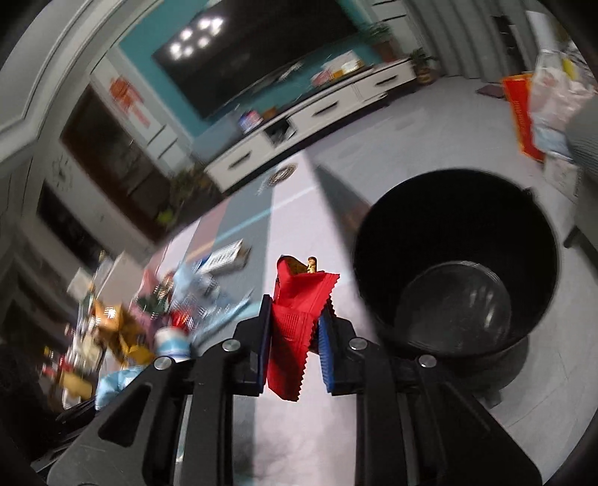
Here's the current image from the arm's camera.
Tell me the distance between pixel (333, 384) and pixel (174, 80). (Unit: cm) 263
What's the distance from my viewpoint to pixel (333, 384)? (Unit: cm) 7
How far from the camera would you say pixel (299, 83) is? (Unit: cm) 187
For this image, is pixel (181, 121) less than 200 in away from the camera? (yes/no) Yes
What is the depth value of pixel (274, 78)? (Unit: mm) 1814
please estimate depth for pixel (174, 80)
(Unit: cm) 163
